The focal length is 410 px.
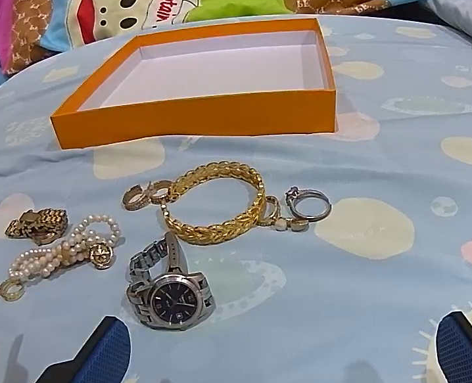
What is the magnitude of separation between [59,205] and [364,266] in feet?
0.616

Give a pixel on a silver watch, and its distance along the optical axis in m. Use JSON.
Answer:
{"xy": [166, 289], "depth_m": 0.157}

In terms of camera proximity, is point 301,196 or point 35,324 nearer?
point 35,324

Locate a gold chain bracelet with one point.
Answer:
[215,209]

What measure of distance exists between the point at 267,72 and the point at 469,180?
0.218 metres

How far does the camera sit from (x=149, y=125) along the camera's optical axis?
276mm

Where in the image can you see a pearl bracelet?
(58, 259)

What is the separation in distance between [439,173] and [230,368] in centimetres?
15.9

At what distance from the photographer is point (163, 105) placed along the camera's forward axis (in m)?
0.267

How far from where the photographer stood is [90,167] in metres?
0.273

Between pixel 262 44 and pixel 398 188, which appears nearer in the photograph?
pixel 398 188

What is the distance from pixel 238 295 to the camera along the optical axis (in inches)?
6.71

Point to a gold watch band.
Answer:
(36,224)

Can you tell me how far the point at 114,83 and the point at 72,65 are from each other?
0.516 feet

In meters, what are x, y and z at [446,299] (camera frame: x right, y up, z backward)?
(0.087, -0.045, -0.149)

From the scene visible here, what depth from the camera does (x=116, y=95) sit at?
371mm

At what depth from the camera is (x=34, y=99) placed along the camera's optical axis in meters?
0.416

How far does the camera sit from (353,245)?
182 millimetres

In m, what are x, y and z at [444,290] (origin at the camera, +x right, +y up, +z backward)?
(0.088, -0.042, -0.152)

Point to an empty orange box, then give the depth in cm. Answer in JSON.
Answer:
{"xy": [197, 112], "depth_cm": 26.6}

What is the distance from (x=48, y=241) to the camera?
0.720 ft

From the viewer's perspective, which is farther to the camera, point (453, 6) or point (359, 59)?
point (453, 6)
